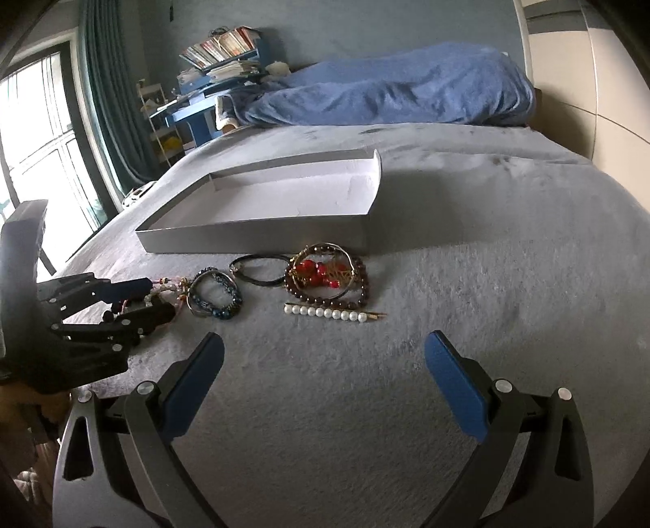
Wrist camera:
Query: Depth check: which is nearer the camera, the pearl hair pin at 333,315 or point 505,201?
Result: Looks like the pearl hair pin at 333,315.
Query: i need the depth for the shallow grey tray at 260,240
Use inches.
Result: About 8.4 in from the camera.
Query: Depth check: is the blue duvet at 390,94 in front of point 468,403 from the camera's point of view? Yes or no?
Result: no
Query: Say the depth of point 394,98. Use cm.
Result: I'd estimate 76.8 cm.
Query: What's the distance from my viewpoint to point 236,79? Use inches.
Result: Looks like 41.9 in.
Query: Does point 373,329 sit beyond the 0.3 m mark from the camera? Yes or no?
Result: no
